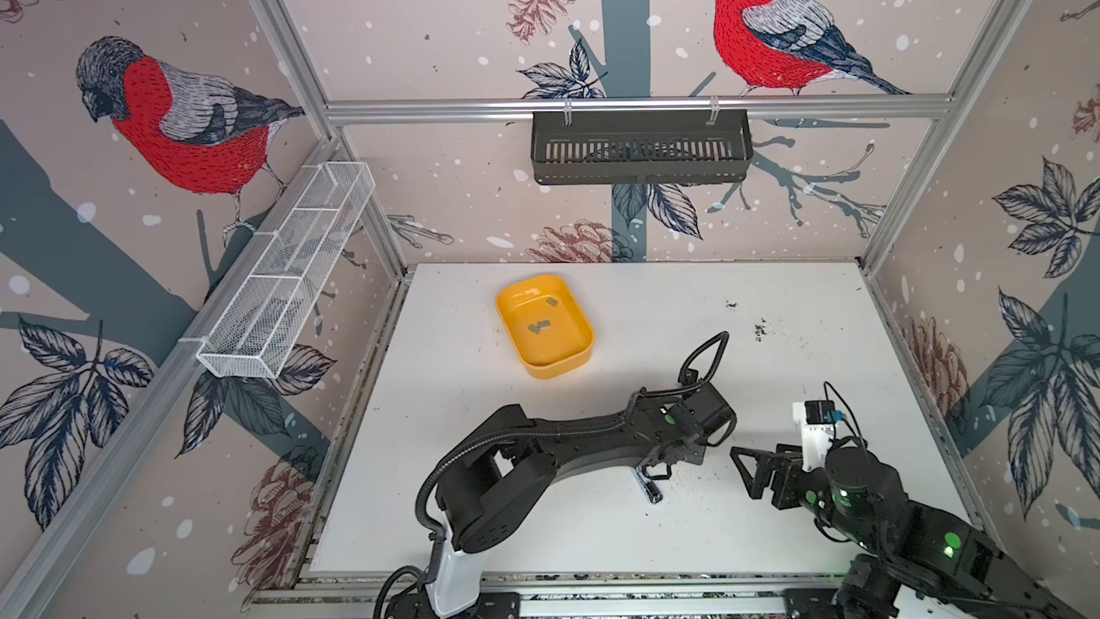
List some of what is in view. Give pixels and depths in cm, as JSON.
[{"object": "white wire mesh basket", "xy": [286, 259], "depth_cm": 81.3}, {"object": "black hanging wire basket", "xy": [591, 147], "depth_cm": 108.0}, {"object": "yellow plastic tray", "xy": [551, 335], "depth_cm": 110.2}, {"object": "aluminium top crossbar", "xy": [331, 104], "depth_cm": 93.8}]
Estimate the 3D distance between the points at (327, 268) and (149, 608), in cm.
57.5
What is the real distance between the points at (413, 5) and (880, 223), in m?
1.084
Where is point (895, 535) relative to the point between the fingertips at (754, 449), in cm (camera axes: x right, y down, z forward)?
9.0, 3.1, -21.1
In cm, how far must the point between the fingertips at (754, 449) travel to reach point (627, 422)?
25.4
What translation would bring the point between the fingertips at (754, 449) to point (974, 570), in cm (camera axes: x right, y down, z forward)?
15.1, 5.3, -24.2
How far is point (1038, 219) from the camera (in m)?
0.745
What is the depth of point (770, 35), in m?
0.881
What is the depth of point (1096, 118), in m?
0.651
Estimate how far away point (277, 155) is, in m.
0.847
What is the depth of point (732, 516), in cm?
84.9
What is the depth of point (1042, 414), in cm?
75.6
